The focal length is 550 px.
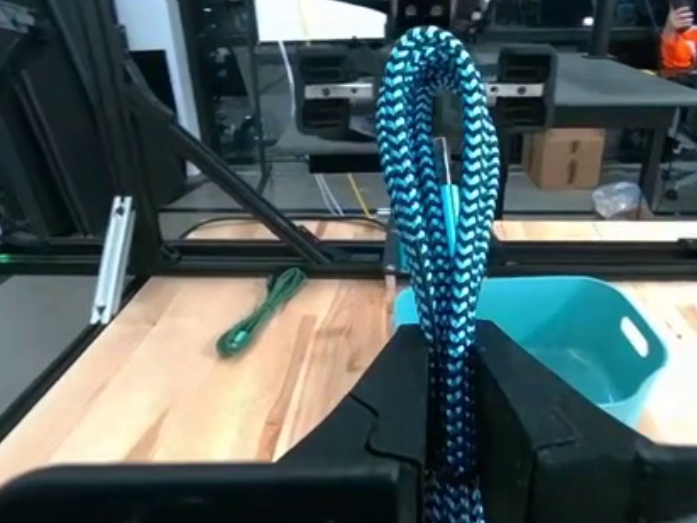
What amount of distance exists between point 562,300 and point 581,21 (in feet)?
10.328

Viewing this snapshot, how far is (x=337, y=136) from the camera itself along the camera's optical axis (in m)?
0.400

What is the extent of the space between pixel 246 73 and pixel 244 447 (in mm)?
3459

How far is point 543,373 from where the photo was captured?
0.079 meters

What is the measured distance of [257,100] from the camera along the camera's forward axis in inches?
132.15

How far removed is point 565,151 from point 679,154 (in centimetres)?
68.7

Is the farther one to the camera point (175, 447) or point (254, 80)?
point (254, 80)

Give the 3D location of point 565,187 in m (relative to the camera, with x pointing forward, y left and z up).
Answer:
(3.156, -1.291, 0.441)

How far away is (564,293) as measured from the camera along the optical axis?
50.0 cm

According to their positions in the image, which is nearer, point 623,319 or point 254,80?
point 623,319

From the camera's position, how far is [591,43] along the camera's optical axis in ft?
4.426

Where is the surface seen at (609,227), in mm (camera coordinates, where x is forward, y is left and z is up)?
(765, -378, 49)

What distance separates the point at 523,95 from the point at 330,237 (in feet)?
1.381

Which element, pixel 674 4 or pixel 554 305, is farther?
pixel 674 4

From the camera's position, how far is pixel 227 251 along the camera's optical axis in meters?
0.730

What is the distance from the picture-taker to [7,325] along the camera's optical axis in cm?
208.5

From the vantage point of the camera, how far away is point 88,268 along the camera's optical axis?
720mm
